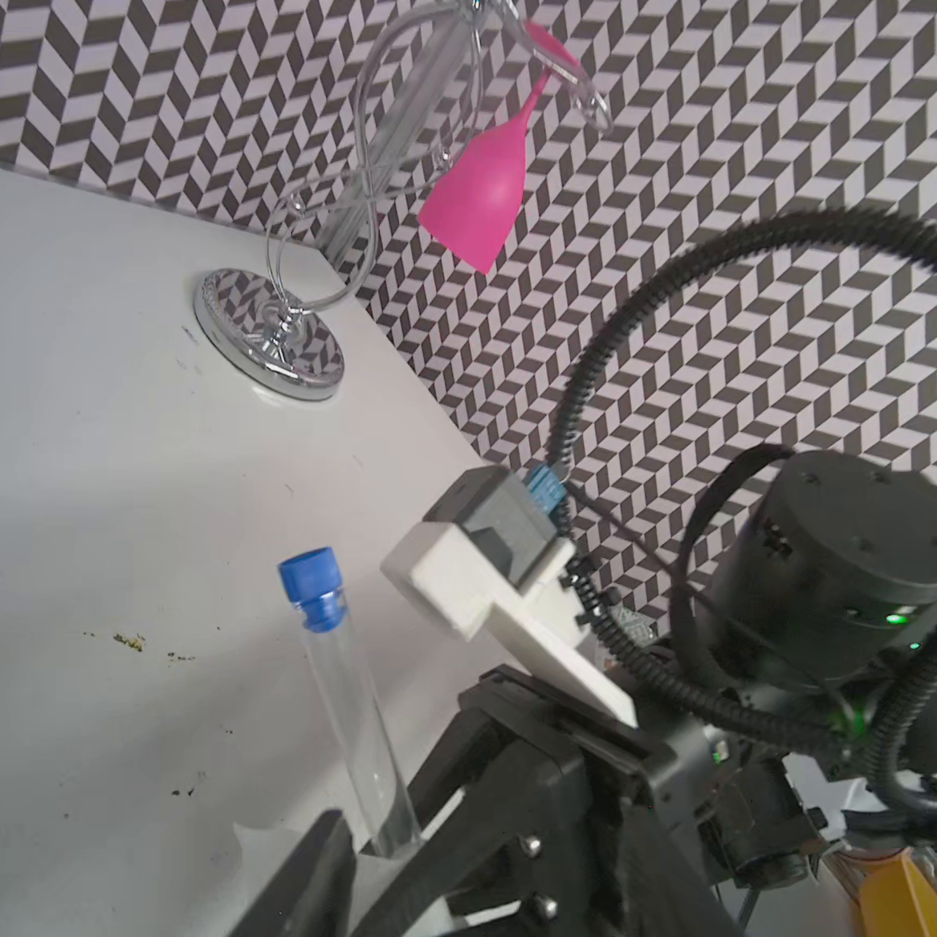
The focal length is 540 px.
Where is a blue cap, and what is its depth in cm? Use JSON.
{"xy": [311, 573], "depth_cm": 14.9}
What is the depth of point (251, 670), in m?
0.328
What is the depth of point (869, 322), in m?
0.548
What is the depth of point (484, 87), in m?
0.664
